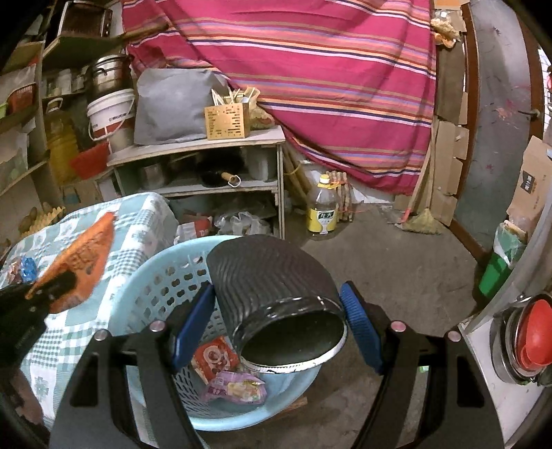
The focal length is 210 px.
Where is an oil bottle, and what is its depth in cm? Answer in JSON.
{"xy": [323, 200], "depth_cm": 102.9}
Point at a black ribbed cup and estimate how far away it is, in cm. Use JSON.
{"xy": [278, 299], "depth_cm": 8.3}
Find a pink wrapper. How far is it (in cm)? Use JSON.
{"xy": [234, 387], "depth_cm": 27.4}
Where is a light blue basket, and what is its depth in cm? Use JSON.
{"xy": [169, 279], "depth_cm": 27.9}
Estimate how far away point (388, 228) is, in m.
1.183
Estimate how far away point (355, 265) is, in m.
0.945
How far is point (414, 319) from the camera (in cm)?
66.2
